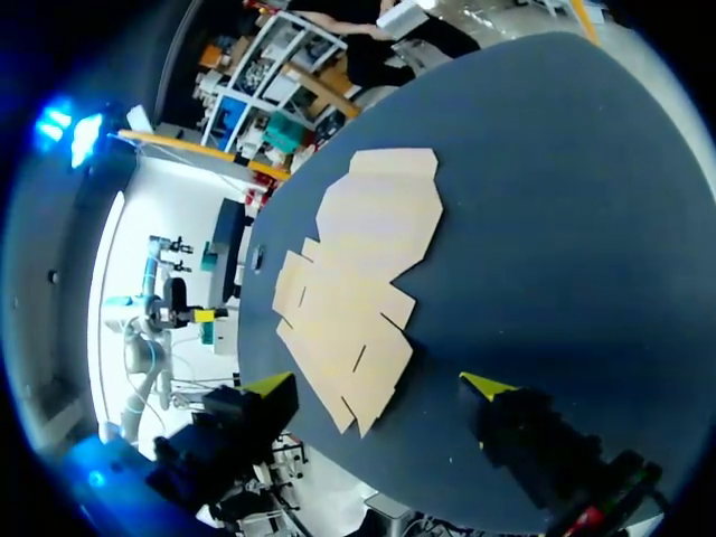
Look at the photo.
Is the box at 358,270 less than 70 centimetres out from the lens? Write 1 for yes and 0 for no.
1

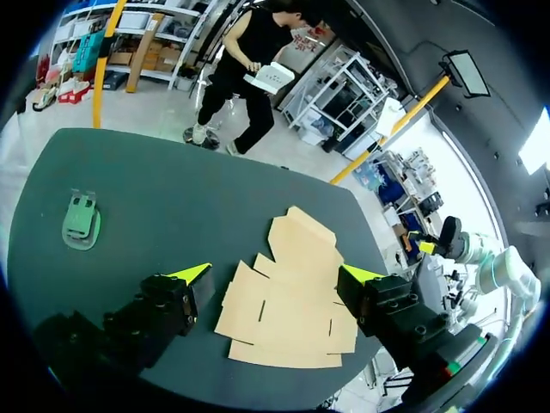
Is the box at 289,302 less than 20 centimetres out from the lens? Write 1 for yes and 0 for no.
0

